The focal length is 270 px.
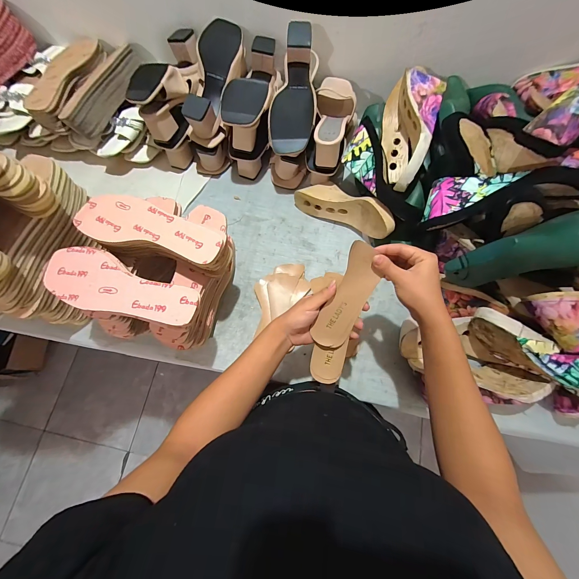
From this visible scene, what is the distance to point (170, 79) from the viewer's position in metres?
0.551

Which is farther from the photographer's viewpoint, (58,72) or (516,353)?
(58,72)

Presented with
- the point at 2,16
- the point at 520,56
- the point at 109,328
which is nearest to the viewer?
the point at 109,328

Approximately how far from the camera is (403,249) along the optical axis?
36.4cm

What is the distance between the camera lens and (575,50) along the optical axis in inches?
20.05

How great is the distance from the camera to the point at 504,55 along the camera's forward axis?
568mm

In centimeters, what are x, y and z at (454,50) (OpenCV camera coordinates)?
(35.9, -51.9, 59.5)

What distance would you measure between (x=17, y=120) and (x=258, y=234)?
2.097 feet

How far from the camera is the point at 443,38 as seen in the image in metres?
0.589

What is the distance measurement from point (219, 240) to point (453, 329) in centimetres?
34.2

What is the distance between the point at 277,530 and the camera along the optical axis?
0.153 meters

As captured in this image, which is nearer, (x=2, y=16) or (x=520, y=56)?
(x=520, y=56)

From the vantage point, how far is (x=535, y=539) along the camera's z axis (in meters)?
0.244

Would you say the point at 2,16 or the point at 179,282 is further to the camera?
the point at 2,16

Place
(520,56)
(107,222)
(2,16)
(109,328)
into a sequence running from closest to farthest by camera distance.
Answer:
(107,222) < (109,328) < (520,56) < (2,16)

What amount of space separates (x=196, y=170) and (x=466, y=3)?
2.152 ft

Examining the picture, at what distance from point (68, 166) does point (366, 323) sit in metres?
0.813

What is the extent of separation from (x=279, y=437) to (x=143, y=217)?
385 mm

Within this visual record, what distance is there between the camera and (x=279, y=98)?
543 mm

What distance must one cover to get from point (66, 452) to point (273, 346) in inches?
56.43

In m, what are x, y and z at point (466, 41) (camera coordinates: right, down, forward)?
(0.375, -0.526, 0.580)

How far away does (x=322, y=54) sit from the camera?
606 mm

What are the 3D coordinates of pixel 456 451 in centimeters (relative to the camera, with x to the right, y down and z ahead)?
(18.7, 18.1, 30.7)
